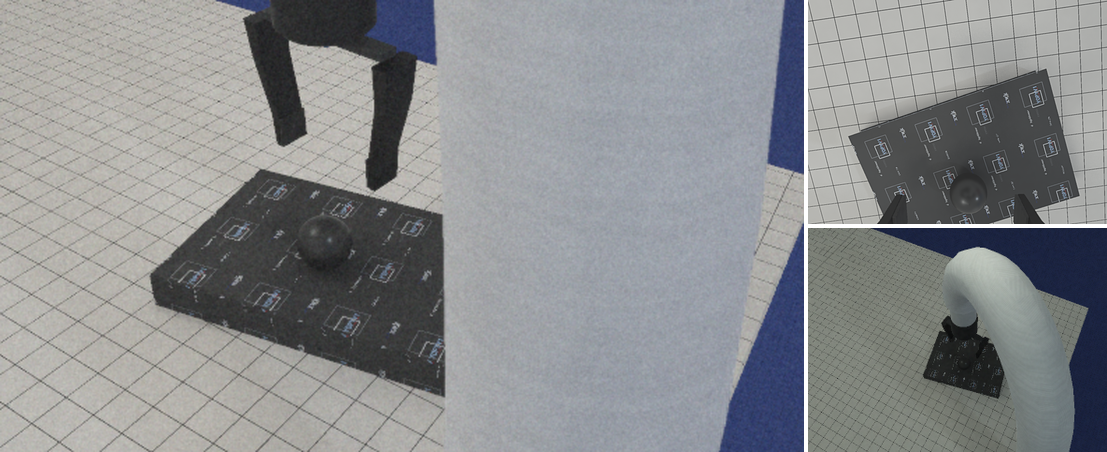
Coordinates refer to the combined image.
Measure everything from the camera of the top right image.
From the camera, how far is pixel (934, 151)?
209mm

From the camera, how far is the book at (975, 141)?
207mm

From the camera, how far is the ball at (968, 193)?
176mm

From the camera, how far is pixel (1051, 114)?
203mm

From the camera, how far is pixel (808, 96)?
226mm

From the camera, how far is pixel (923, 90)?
226mm

